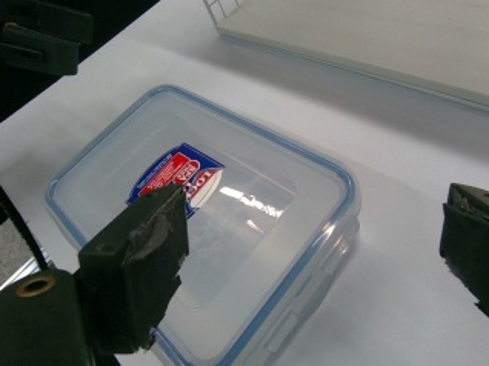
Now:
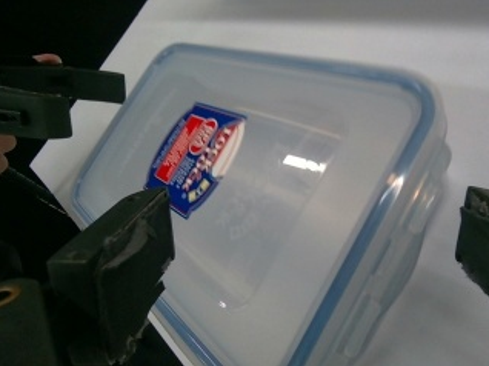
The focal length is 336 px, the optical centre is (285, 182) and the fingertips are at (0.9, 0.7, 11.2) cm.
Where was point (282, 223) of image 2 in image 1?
[239, 252]
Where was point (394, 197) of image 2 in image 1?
[323, 242]
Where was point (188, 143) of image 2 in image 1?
[172, 175]
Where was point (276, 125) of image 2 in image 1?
[246, 178]
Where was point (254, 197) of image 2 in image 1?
[222, 229]
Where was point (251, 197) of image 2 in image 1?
[219, 228]
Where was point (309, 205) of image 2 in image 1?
[262, 241]
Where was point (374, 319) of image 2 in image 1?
[291, 328]
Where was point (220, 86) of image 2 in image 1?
[206, 135]
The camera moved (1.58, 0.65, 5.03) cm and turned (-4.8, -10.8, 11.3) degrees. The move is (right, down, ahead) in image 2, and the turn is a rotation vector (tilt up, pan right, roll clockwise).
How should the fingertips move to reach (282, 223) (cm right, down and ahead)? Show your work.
In image 1: (239, 252)
Lens distortion: small
Corrected for the turn = (239, 252) rotated by (4.8, 10.8, -11.3) degrees = (314, 224)
Parallax in x = 314 - 282 = 32 px
Pixels from centre = 314 - 285 = 29 px
Depth = (focal length · move right - pixels from centre · move ahead) / parallax = (336 · 1.58 - 29 · 5.03) / 32 = (530.88 - 145.87) / 32 = 385.01 / 32 = 12.0 cm
Right of the camera = (x - centre x) · depth / focal length = (282 - 285) · 12.0 / 336 = -0.1 cm
Down from the camera = (y - centre y) · depth / focal length = (223 - 182) · 12.0 / 336 = 1.5 cm
Offset = (right, down, depth) - fingertips = (-0.1, 1.5, 12.0) - (0.9, 0.7, 11.2) = (-1.0, 0.8, 0.8) cm
Between the fingers? maybe
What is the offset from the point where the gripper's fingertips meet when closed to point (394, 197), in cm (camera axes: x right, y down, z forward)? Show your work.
In image 1: (323, 242)
Lens distortion: small
Corrected for the turn = (323, 242) rotated by (4.8, 10.8, -11.3) degrees = (397, 200)
Parallax in x = 397 - 394 = 3 px, too small to triangulate
Estimated depth ≈ 10.2 cm
Right of the camera = (x - centre x) · depth / focal length = (394 - 285) · 10.2 / 336 = 3.3 cm
Down from the camera = (y - centre y) · depth / focal length = (197 - 182) · 10.2 / 336 = 0.5 cm
Offset = (right, down, depth) - fingertips = (3.3, 0.5, 10.2) - (0.9, 0.7, 11.2) = (2.4, -0.2, -1.0) cm
Between the fingers? maybe
